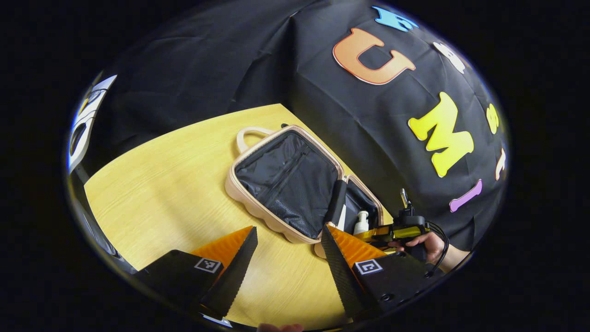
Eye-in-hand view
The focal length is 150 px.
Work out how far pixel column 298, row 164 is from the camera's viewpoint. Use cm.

33.1

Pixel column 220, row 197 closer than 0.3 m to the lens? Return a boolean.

true

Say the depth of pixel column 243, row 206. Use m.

0.240

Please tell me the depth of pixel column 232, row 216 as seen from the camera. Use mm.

217

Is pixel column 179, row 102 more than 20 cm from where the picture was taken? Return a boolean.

true

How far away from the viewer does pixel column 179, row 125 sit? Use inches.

20.5

